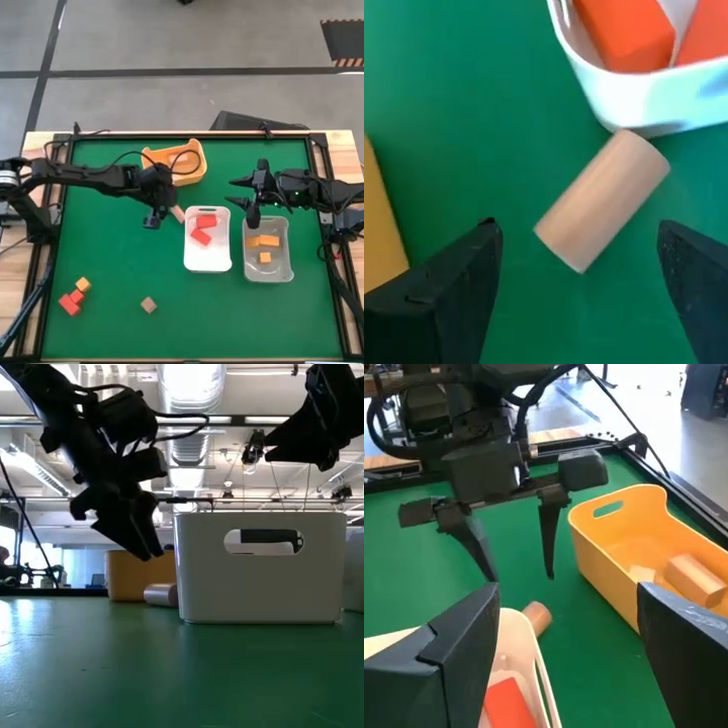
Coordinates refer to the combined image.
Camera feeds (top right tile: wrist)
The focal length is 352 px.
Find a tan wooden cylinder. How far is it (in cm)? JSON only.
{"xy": [602, 200], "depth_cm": 16.1}
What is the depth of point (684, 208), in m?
0.186
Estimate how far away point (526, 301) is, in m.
0.194
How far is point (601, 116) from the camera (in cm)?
18.0
